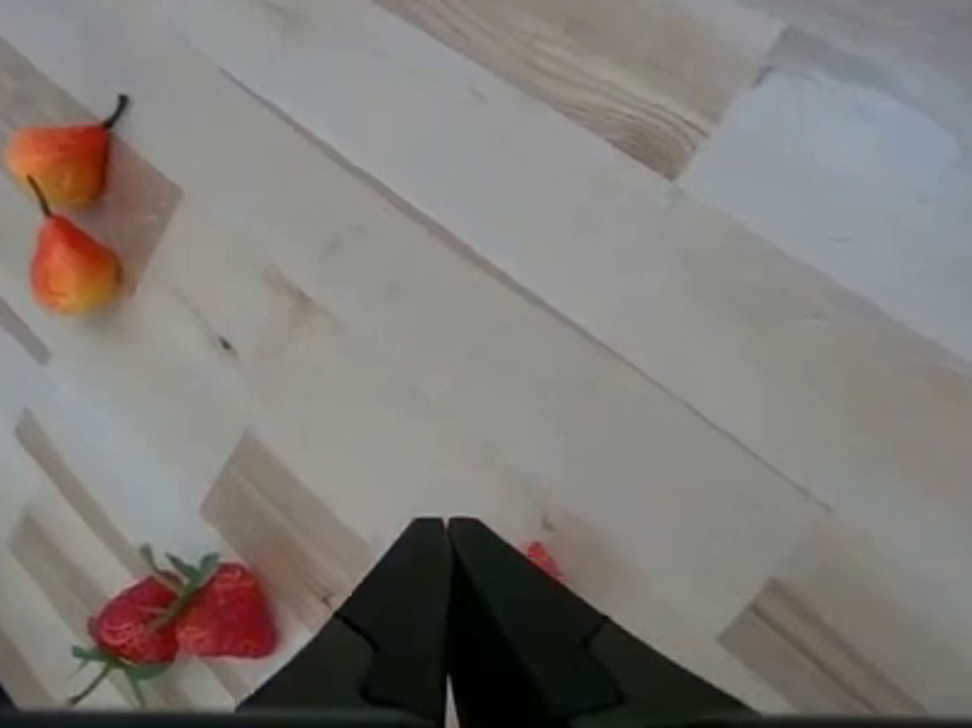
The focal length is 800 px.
Seen from the camera, does reaching the strawberry at pixel (221, 626) from its left put the hand between the stemmed orange-red plastic fruit at pixel (59, 155) and the strawberry at pixel (221, 626)? Answer: Yes
Would pulling the strawberry at pixel (221, 626) toward the stemmed orange-red plastic fruit at pixel (59, 155) mean dragging it to the right in the image? Answer: No
Rejecting the object shown higher in the frame, which of the strawberry at pixel (221, 626) or the stemmed orange-red plastic fruit at pixel (59, 155) would be chosen? Answer: The strawberry
